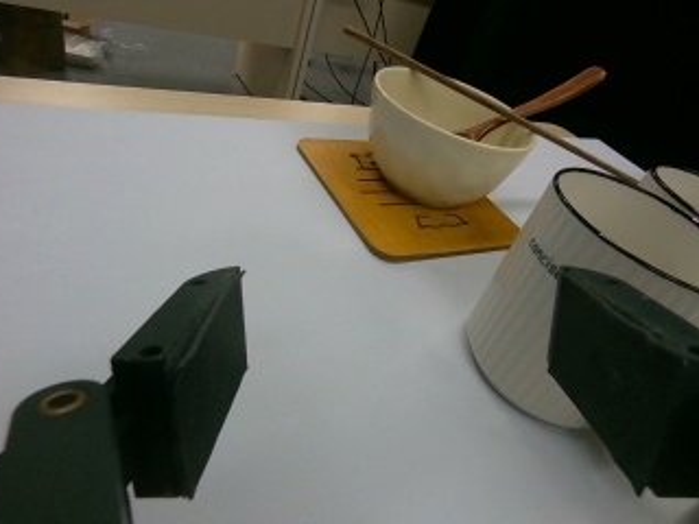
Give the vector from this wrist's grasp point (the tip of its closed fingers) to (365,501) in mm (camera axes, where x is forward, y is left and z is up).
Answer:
(58, 7, -80)

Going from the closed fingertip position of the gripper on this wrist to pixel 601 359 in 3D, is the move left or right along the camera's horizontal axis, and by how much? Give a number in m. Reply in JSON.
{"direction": "right", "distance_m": 0.033}

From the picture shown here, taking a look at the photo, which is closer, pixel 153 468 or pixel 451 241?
pixel 153 468

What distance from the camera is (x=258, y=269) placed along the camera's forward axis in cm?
24.6

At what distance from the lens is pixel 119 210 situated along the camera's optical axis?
248 mm

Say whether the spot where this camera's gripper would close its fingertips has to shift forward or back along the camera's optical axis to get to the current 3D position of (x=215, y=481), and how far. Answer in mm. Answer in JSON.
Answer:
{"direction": "forward", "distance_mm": 48}

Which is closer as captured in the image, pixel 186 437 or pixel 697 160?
pixel 186 437

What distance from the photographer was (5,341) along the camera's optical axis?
176 millimetres

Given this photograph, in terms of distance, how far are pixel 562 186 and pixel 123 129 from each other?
26.7cm

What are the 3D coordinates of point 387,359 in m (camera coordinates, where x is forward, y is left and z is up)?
(0.225, -0.018, -0.046)

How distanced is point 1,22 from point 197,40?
95.9 cm

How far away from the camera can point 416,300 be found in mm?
265

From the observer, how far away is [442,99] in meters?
0.379

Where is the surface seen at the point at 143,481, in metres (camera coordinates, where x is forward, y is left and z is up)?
(0.067, 0.029, -0.031)

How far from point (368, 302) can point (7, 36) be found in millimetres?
1836

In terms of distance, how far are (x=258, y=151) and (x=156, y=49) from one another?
211.8 centimetres

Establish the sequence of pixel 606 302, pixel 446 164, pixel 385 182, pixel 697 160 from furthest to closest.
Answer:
pixel 697 160, pixel 385 182, pixel 446 164, pixel 606 302

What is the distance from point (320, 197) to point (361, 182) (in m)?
0.039

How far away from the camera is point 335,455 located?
0.590 feet

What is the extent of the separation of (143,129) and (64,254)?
13.1 centimetres

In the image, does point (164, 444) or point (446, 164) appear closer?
point (164, 444)

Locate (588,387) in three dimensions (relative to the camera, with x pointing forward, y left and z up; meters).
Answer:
(0.088, -0.045, -0.024)

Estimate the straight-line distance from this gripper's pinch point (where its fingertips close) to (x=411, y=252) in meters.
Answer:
0.180

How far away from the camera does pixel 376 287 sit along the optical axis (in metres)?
0.262

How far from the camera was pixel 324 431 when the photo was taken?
0.612 feet

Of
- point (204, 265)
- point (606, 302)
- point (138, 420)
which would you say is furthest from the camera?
point (204, 265)

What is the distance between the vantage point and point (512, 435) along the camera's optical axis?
21.2cm
